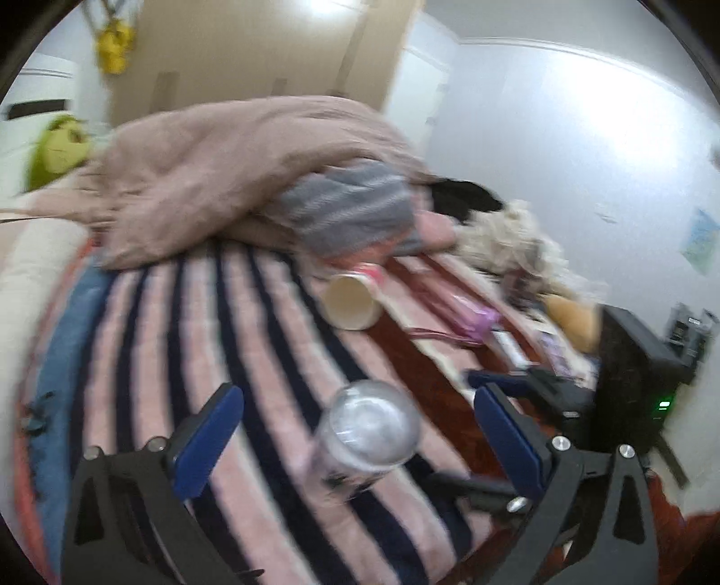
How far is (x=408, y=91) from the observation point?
7.657 feet

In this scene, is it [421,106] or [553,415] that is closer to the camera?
[553,415]

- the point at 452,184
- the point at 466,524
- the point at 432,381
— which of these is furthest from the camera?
the point at 452,184

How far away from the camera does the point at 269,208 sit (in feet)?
1.692

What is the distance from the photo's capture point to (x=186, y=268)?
0.415m

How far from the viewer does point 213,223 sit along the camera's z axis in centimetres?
43.7

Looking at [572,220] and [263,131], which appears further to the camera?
[572,220]

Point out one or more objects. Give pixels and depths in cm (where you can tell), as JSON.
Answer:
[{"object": "striped blanket", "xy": [188, 342], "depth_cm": 28.9}, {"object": "clear glass cup", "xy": [365, 436]}]

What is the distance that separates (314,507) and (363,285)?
0.886 ft

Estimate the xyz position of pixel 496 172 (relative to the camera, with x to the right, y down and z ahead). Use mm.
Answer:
(1306, -1265, 2179)

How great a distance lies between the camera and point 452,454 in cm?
26.5

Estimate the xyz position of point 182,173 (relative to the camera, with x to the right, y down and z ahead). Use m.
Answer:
(-0.360, -0.269, 0.432)

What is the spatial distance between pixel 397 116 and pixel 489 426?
3.220 m

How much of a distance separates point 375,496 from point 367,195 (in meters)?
0.464

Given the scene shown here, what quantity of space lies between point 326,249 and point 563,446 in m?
0.457

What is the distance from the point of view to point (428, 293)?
527mm

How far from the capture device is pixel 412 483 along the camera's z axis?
0.232m

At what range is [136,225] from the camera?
352mm
